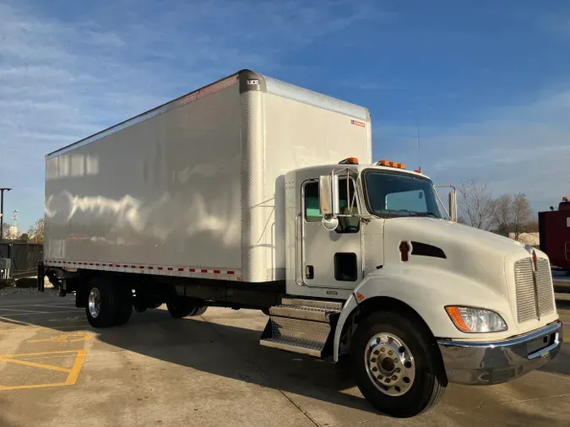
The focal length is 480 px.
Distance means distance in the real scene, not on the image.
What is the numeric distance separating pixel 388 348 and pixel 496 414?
1.27m

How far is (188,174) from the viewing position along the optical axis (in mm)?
6934

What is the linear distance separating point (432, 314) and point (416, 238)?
838 mm

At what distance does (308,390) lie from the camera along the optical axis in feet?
18.0

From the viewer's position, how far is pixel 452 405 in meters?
4.90

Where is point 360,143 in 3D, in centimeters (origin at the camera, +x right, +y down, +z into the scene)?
(112, -105, 719)

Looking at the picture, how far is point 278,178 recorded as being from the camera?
6.00 m

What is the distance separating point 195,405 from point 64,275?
686cm

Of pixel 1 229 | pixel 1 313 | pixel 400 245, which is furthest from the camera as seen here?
pixel 1 229

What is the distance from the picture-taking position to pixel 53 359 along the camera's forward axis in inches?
275

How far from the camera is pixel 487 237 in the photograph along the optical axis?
466cm

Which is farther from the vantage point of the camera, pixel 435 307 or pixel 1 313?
pixel 1 313

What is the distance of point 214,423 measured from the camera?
450 cm

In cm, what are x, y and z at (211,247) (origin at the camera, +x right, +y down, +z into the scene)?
(-98, 46, 644)

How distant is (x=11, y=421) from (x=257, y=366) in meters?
2.97

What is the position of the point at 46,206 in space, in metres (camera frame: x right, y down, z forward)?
(-5.63, -0.17, 11.38)

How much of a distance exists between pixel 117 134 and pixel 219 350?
428 centimetres

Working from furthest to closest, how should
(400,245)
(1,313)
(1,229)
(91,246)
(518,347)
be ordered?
1. (1,229)
2. (1,313)
3. (91,246)
4. (400,245)
5. (518,347)

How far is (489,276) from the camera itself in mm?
4285

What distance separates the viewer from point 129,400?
517 centimetres

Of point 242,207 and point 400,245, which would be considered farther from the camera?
point 242,207

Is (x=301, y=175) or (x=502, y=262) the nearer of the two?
(x=502, y=262)

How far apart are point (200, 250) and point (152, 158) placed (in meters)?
2.04
